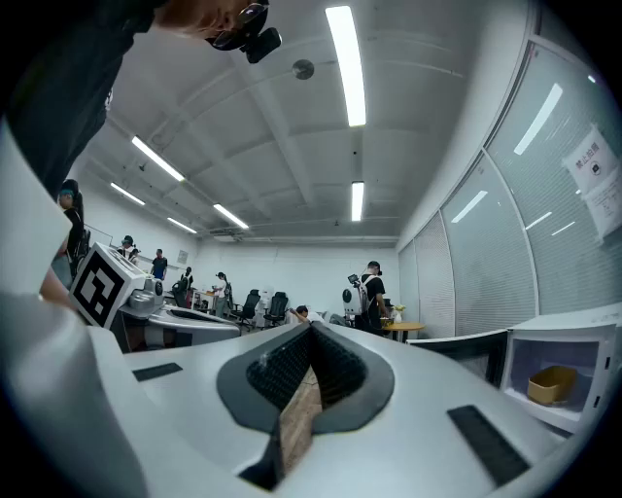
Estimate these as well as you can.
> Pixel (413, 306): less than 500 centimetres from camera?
yes
